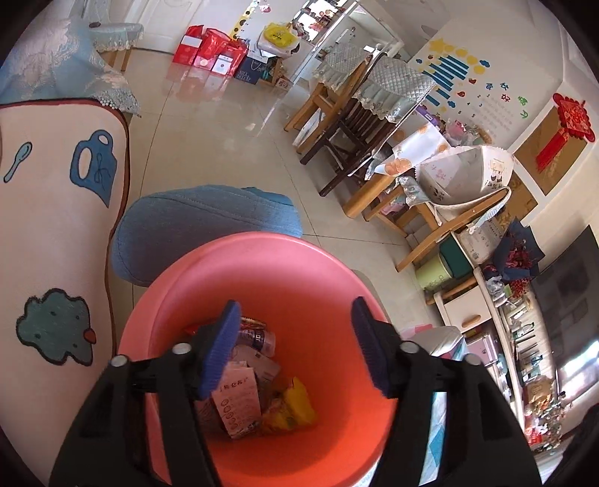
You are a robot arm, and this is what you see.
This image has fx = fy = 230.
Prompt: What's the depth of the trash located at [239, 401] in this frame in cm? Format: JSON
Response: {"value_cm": 20.5}

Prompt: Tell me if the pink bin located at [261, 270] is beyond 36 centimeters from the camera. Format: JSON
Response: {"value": false}

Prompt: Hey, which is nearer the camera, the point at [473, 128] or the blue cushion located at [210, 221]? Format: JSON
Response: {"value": "blue cushion located at [210, 221]"}

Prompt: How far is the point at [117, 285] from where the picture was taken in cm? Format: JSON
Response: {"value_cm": 47.4}

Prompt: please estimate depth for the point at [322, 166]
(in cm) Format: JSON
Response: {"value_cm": 167.7}

